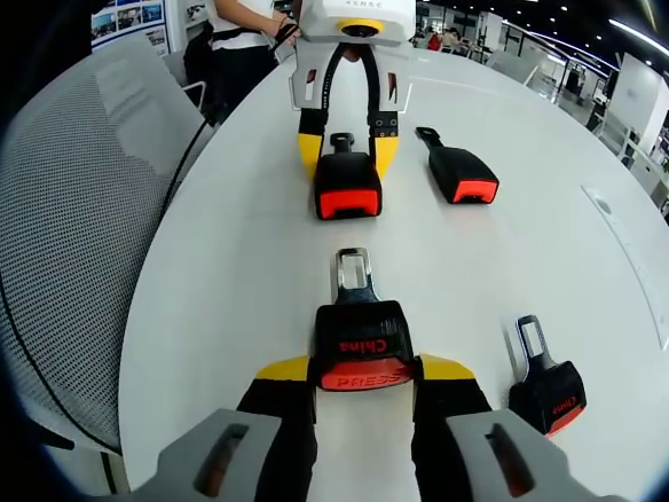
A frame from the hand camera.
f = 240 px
What's the depth of pixel column 532, row 387 in this frame, in metres?
Answer: 0.084m.
camera to pixel column 327, row 246 distance pls
Measure in metres.
Answer: 0.177m.
What is the distance between the camera and pixel column 283, row 258, in metres?
Answer: 0.173m.
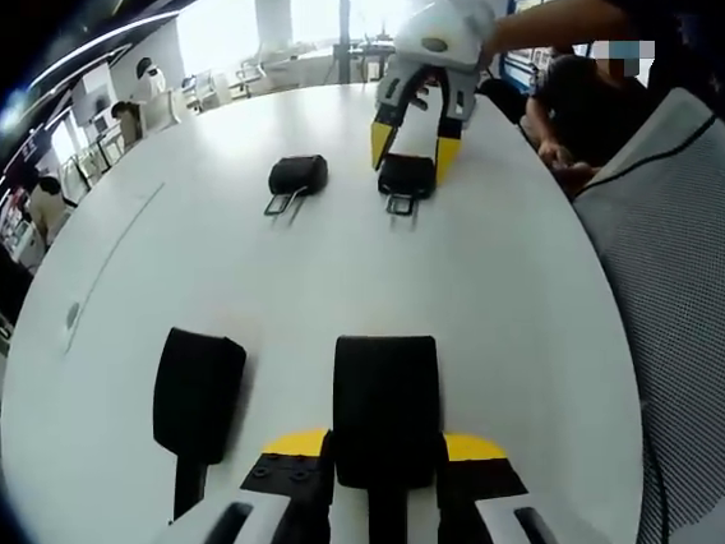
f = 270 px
What's the depth of pixel column 175, row 464 in this frame, in metres?
Answer: 0.104m.
camera to pixel column 301, row 377 distance pls
Measure in metres.
Answer: 0.142m.
What is the distance between the camera and pixel column 217, row 328, in metres?
Answer: 0.163m.
